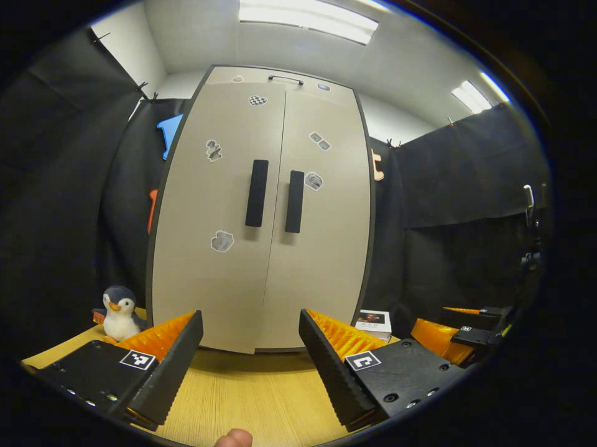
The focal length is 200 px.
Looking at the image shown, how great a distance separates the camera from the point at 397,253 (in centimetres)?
108.0

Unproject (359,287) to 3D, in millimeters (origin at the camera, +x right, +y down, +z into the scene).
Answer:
(144, 162, 416)

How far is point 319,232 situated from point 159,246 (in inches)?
12.45

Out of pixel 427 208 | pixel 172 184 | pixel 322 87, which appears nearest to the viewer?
pixel 172 184

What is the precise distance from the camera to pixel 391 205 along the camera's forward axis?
1101 mm

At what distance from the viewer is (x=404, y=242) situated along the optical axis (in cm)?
110.7

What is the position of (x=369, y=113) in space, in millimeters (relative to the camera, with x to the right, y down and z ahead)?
(587, -927, 1224)

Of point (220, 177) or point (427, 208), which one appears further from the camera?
point (427, 208)

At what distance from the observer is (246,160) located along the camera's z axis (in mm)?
361

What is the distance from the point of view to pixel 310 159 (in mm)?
401

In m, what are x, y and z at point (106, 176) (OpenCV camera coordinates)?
(-0.803, -0.245, 0.529)

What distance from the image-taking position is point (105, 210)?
0.53 metres

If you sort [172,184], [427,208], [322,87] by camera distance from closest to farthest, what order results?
[172,184], [322,87], [427,208]

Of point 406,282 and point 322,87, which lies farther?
point 406,282

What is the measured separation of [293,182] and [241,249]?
17.8 cm

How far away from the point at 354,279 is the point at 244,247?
249 millimetres

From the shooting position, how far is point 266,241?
36.1 cm

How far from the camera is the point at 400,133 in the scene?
4.150ft

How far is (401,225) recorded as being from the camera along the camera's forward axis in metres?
1.10

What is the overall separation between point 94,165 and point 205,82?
2.068 ft

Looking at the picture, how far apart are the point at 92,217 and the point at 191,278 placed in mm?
662

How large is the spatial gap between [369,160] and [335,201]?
16.3cm
